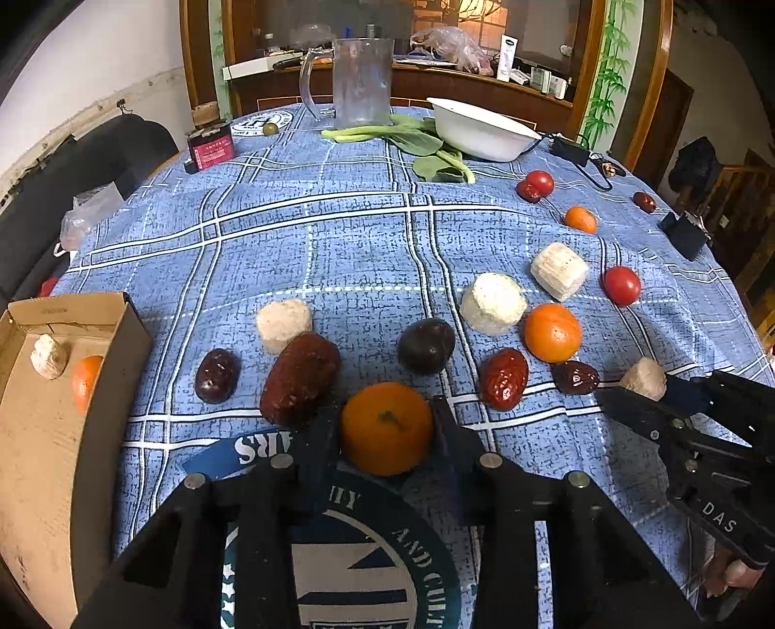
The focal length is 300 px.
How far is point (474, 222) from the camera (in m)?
0.195
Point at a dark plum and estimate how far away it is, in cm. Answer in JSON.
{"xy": [426, 346], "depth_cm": 13.1}
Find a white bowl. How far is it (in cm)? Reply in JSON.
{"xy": [479, 130], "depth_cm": 26.6}
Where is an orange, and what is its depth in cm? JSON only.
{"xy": [386, 427], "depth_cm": 9.7}
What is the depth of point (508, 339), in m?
0.157
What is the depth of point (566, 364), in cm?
13.3
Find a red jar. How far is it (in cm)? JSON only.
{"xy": [210, 144], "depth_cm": 25.8}
